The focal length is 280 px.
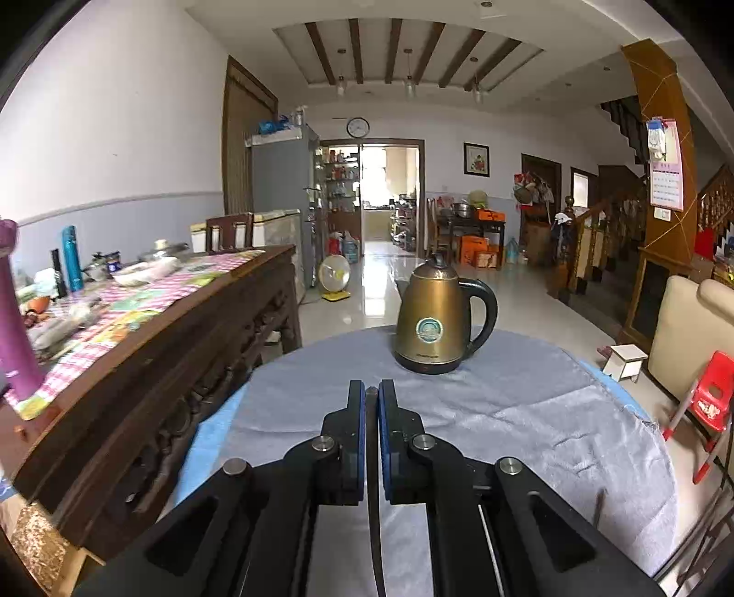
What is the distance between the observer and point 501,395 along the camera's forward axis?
0.477 meters

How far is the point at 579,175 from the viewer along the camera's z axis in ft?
12.494

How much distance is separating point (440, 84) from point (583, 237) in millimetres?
2771

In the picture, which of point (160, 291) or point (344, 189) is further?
point (344, 189)

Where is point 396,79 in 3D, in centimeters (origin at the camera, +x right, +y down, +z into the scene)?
(39.9, -318.1, 279.3)

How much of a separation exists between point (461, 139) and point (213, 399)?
4.876m

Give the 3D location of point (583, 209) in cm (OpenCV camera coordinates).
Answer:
(246.0, -120.1, 231.5)

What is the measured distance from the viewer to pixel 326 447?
0.251 ft

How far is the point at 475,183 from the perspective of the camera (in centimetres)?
408.0

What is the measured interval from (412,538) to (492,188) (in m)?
4.983

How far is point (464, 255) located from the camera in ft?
13.226

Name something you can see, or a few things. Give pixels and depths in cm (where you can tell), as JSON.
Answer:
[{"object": "thin dark utensil", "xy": [372, 496]}, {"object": "grey cloth", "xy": [504, 413], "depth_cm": 43.2}, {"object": "brass-coloured kettle", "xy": [435, 321], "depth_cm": 53.0}, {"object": "long dark wooden sideboard", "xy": [151, 348], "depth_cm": 28.2}]

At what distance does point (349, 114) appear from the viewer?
12.045 ft

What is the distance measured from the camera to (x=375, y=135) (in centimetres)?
383.6

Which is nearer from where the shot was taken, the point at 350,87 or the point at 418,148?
the point at 350,87

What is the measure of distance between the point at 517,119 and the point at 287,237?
14.812ft

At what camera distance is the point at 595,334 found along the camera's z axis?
74.41 inches

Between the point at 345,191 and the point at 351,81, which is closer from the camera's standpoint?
the point at 351,81
